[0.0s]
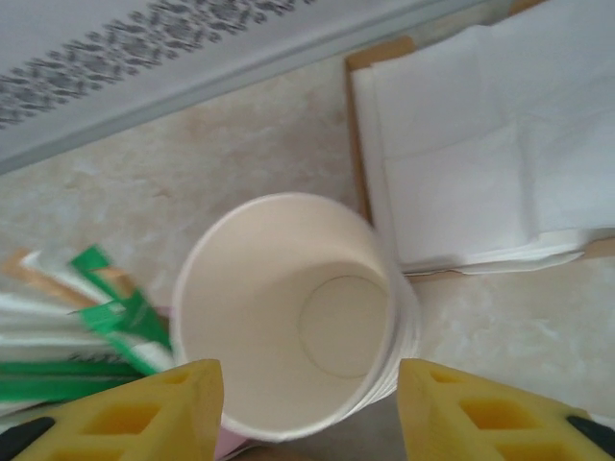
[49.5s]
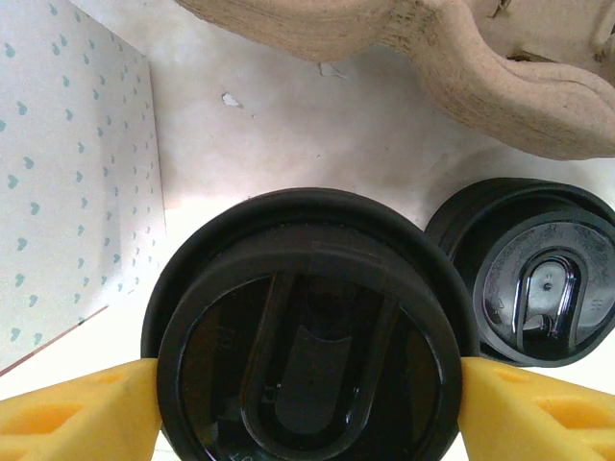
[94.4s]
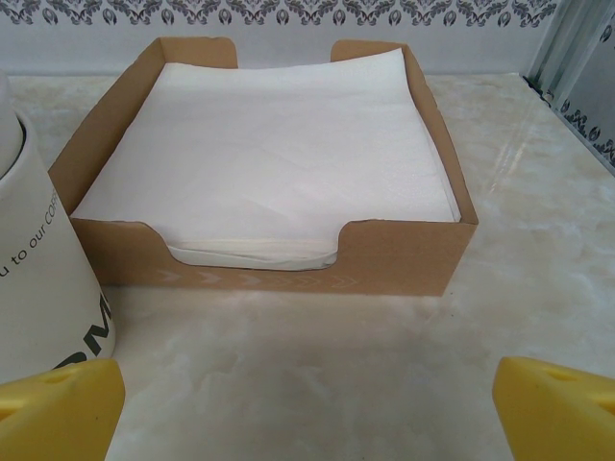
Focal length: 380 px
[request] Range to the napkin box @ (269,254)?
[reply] 18.1 cm.
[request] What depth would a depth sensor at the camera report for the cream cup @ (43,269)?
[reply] 12.6 cm.
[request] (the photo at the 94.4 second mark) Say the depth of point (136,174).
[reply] 21.3 cm.
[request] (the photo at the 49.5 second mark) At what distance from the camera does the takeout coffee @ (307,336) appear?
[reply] 7.8 cm.
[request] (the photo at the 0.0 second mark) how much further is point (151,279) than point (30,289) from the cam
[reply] 24.1 cm.
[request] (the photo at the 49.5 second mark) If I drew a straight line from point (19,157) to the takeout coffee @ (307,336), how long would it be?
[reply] 9.1 cm.
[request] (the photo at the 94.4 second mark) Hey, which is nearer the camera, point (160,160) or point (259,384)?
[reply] Point (259,384).
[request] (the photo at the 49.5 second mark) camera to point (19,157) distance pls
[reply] 10.1 cm.
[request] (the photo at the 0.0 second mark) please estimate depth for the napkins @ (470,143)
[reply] 30.1 cm.
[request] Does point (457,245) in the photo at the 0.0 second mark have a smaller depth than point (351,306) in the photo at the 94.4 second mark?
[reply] No.
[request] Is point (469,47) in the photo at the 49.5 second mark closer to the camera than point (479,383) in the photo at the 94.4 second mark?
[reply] Yes.
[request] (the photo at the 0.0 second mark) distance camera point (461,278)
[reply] 31.4 cm.
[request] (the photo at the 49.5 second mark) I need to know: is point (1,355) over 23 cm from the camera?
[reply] No.
